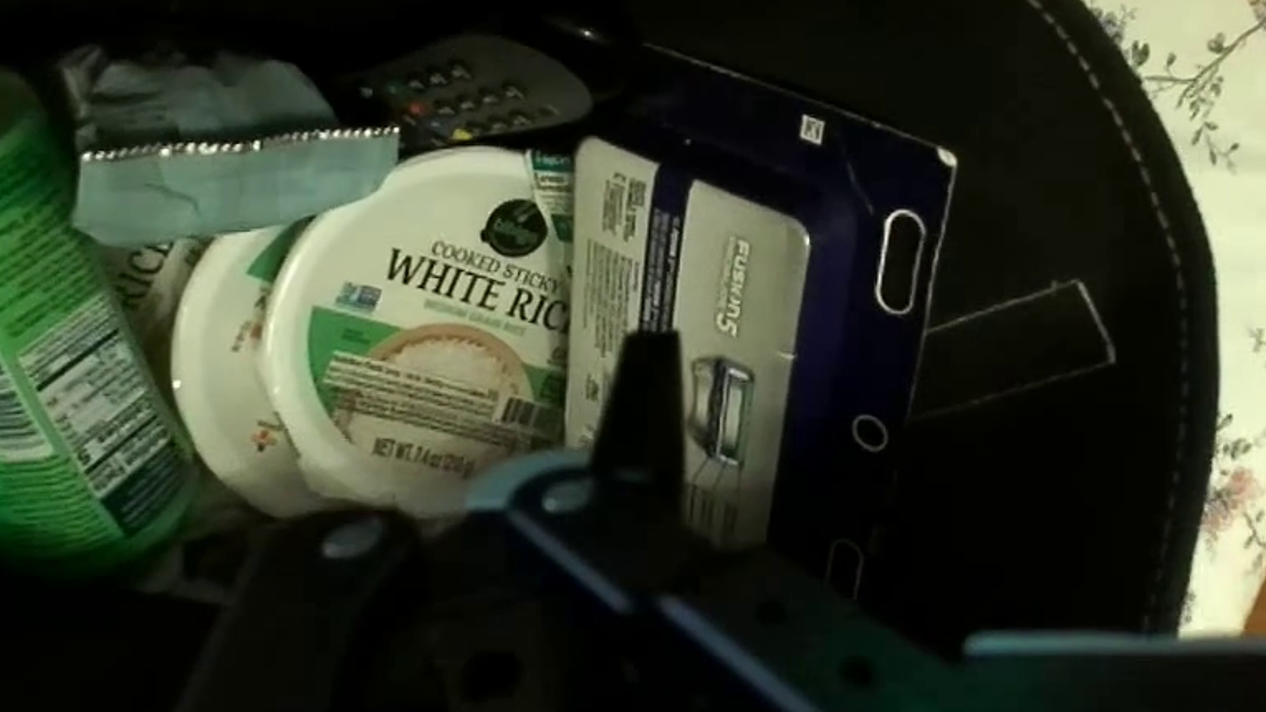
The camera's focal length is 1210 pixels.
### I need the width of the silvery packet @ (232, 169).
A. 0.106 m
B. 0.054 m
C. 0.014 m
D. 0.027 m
B.

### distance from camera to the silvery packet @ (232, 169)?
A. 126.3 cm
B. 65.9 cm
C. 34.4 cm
C.

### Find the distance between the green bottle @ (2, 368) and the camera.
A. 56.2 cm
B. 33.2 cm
B.

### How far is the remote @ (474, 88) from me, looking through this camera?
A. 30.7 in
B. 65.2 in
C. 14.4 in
C.

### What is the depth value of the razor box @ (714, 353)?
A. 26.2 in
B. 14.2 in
B.

